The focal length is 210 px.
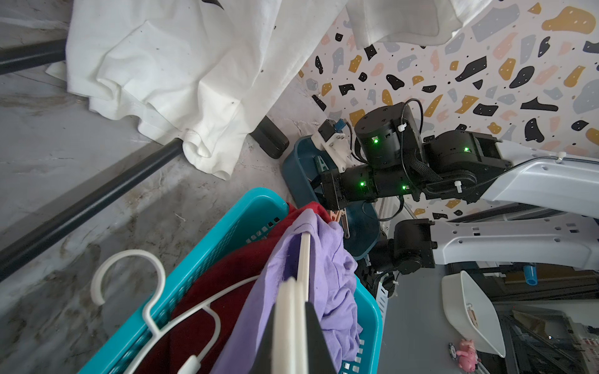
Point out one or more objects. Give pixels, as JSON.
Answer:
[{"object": "white hanger", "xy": [130, 254]}]

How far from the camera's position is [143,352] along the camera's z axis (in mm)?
141

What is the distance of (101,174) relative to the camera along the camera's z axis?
0.25 m

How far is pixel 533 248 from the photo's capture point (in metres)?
0.32

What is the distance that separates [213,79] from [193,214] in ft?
0.63

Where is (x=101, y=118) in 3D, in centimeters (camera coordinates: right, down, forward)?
(-25.1, -9.3, 27.2)

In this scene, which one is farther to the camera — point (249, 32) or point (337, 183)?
point (337, 183)

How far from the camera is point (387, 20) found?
21.5cm

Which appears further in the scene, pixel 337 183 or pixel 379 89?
pixel 379 89

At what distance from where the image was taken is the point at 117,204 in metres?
0.25

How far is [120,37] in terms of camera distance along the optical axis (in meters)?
0.27

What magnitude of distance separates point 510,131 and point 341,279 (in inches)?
23.48

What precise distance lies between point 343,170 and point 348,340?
237 mm

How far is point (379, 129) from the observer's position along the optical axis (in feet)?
0.86

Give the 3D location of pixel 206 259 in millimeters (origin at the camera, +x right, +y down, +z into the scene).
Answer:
(-85, 58, 200)

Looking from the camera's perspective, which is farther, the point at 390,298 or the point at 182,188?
the point at 390,298

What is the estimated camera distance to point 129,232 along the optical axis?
0.816ft

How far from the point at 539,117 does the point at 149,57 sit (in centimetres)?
78.8
